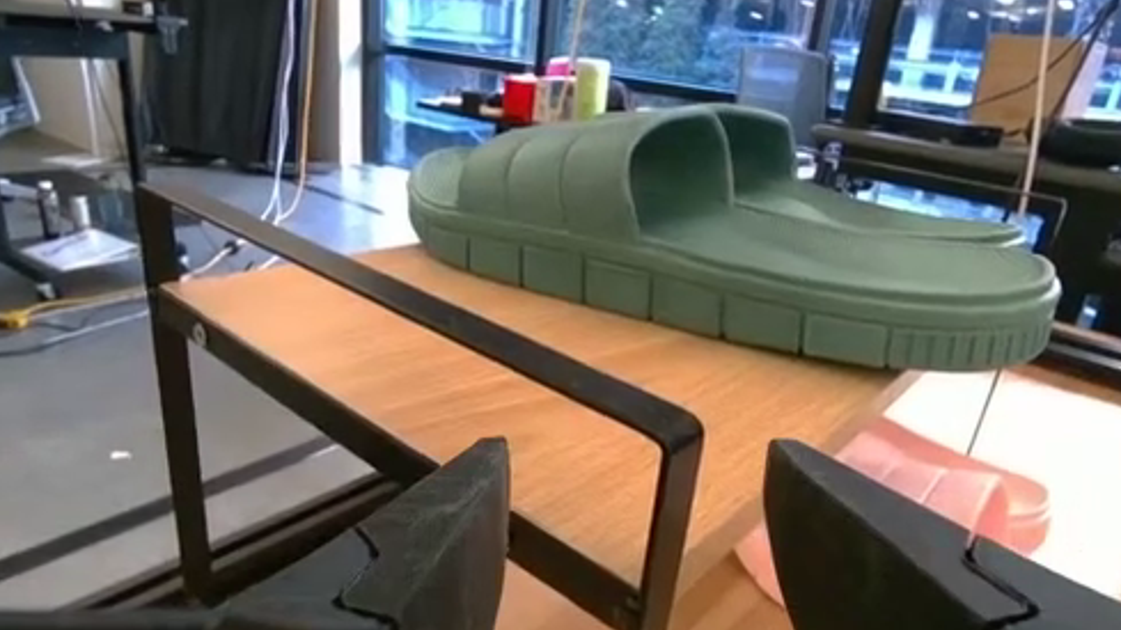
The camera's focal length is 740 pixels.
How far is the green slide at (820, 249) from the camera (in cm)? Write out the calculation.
Real size ≈ 20.8 cm
Endpoints: (432, 153), (1053, 308)
Size in pixels = √((1053 − 432)² + (308 − 153)²) = 640 px
Depth = focal length × real size ÷ size in pixels = 740 × 20.8 ÷ 640 = 24.1 cm
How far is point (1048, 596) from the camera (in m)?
0.06
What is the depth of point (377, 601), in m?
0.06
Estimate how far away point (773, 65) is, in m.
3.13
